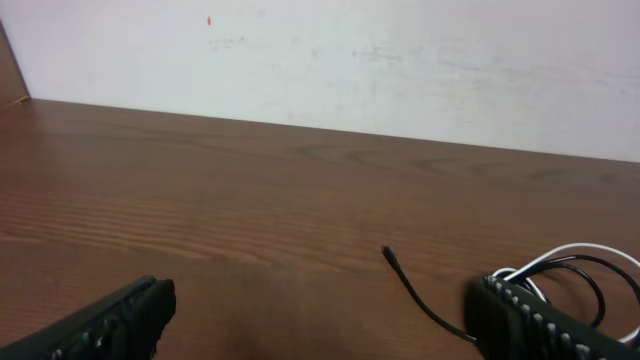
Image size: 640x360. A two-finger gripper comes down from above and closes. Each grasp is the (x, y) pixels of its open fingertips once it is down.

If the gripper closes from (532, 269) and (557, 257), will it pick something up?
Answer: No

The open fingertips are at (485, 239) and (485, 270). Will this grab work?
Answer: No

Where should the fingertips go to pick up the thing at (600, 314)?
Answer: [[535, 256], [544, 317]]

